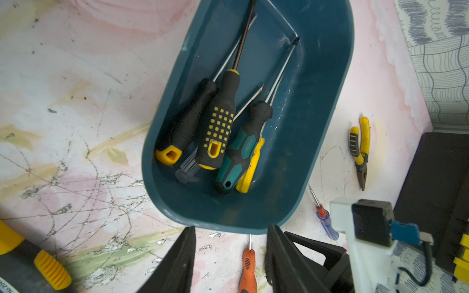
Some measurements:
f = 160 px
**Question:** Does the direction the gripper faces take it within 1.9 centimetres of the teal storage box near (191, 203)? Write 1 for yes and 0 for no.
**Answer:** 0

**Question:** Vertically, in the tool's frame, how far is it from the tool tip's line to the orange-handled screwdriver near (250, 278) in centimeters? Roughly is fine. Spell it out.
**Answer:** Down by eighteen centimetres.

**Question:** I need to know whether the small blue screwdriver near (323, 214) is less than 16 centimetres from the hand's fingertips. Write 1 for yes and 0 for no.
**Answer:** 0

